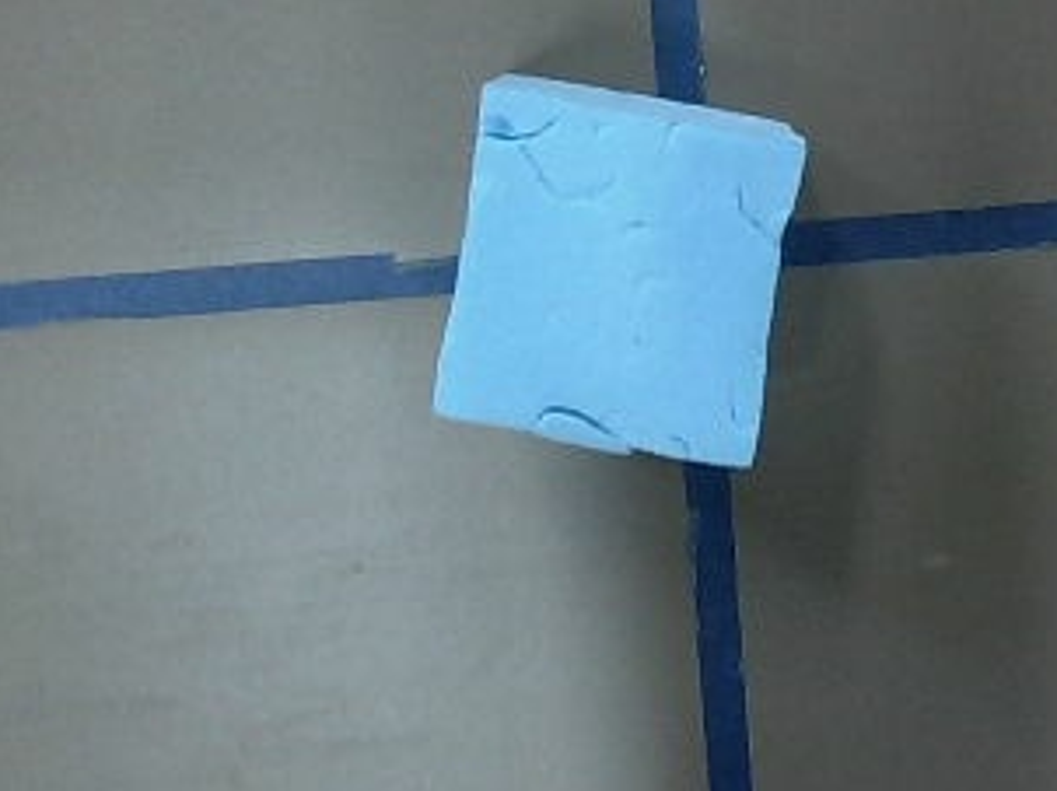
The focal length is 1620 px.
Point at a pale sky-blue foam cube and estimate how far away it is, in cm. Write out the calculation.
Position in the image: (621, 246)
Endpoints: (591, 444), (647, 99)
Apparent size = √((647 − 591)² + (444 − 99)²) = 350 px
Real size ≈ 6.4 cm
Depth = focal length × real size ÷ apparent size = 1620 × 6.4 ÷ 350 = 29.6 cm
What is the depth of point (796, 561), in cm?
36.3
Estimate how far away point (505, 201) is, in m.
0.287
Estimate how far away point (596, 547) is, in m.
0.361
